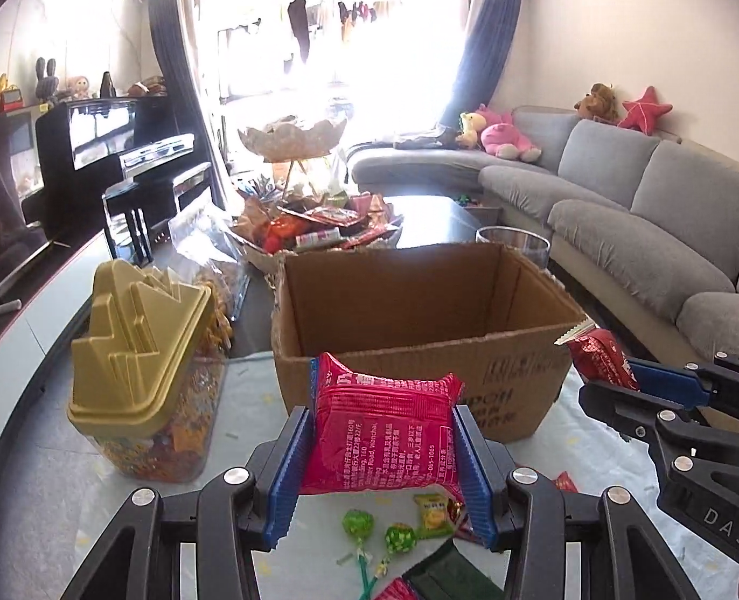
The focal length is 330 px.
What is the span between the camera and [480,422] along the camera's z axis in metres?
0.249

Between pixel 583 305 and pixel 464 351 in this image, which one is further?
pixel 583 305

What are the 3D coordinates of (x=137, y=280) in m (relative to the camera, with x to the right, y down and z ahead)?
(-0.219, -0.024, 0.258)

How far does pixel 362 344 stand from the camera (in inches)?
14.37

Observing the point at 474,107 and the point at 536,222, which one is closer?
the point at 536,222

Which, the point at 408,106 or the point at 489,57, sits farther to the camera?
the point at 408,106

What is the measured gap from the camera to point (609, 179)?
135.5cm

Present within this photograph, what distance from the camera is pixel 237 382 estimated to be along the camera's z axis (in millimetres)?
367

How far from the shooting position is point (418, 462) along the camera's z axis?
3.74 inches

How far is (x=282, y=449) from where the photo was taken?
8.5 cm

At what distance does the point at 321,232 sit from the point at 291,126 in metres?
0.176

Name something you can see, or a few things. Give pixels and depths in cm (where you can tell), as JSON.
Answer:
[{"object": "gold stepped lid", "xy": [139, 351], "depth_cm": 23.3}, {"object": "grey sofa", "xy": [653, 222]}, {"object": "dark green bar", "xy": [457, 591], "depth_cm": 16.4}, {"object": "open cardboard box", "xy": [427, 297], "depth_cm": 34.6}, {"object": "pink-red snack packet", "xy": [384, 429], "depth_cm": 9.9}]

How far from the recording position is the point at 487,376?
8.48 inches

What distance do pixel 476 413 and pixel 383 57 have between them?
3999mm

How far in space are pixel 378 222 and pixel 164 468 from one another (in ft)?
1.565

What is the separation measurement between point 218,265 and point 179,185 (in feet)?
5.243

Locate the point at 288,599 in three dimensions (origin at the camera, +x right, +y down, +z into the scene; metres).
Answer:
(-0.064, 0.222, 0.166)

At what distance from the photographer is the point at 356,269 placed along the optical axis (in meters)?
0.315
